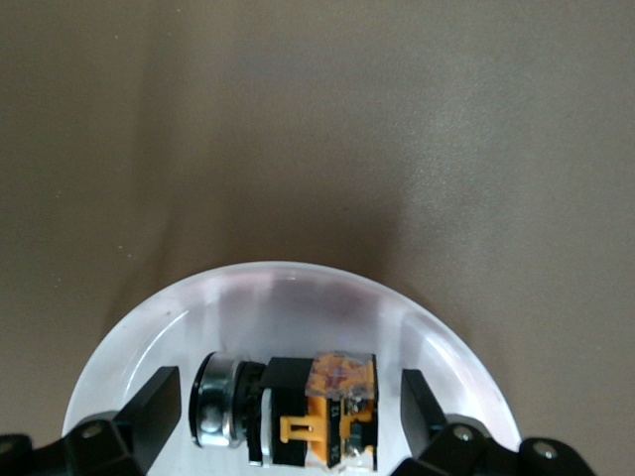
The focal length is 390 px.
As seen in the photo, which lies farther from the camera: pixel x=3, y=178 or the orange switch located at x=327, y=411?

Pixel x=3, y=178, it's more distant.

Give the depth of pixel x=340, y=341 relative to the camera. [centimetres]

Roughly 15.6 cm from the viewpoint.

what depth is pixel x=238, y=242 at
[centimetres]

It's 16.1 cm away.

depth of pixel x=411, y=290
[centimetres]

Looks like 15.7 cm.

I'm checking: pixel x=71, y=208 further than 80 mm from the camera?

yes

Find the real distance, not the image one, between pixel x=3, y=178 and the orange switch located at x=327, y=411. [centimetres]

roughly 17.0 cm

